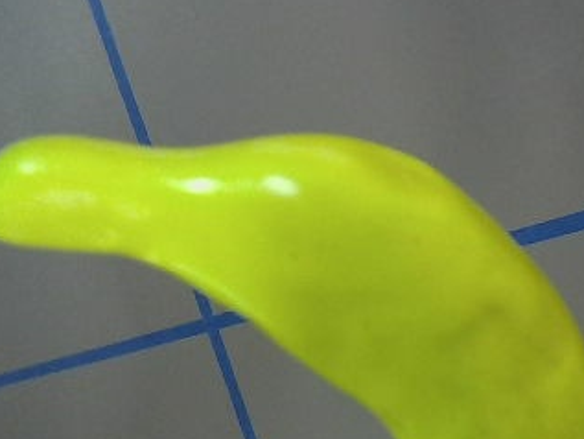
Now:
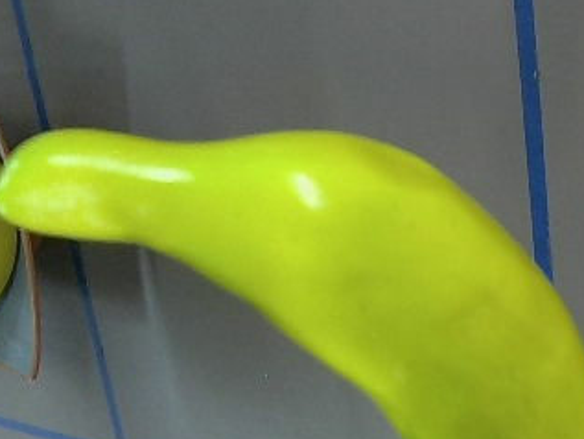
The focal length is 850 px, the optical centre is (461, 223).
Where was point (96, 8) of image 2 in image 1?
out of view
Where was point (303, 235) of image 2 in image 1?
moved
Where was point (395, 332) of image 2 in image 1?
moved
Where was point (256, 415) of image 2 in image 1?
out of view
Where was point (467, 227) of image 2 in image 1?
moved
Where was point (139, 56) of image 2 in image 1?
out of view
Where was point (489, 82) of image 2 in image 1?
out of view
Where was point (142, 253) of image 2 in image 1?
out of view
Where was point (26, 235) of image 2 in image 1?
out of view
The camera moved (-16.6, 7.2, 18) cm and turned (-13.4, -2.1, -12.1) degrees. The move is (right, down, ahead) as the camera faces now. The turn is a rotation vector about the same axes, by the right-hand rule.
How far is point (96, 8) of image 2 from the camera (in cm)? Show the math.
Match in image 1: out of view, so can't triangulate
Depth by eye ~ 56.5 cm
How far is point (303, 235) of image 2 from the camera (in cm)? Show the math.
Match in image 1: it moved, so can't triangulate
Depth by eye ~ 12.0 cm
